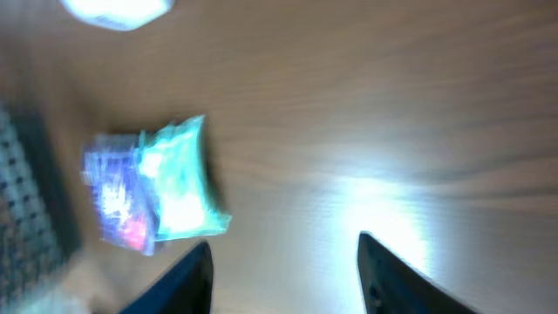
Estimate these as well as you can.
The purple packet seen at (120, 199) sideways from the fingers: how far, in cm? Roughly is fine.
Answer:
Left by 18 cm
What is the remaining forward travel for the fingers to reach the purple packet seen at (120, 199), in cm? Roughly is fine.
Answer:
Around 21 cm
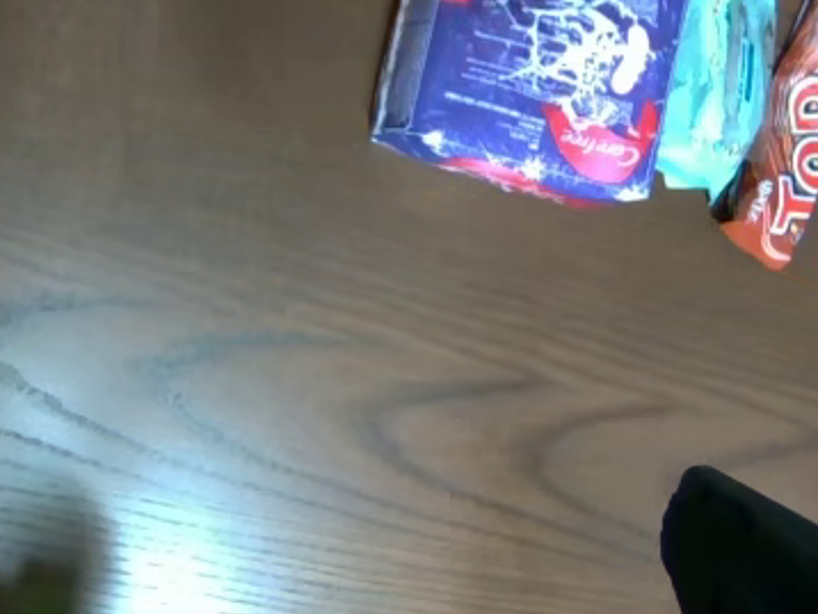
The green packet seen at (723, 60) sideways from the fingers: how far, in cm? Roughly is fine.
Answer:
Right by 21 cm
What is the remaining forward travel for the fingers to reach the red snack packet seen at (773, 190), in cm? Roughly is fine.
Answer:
Around 30 cm
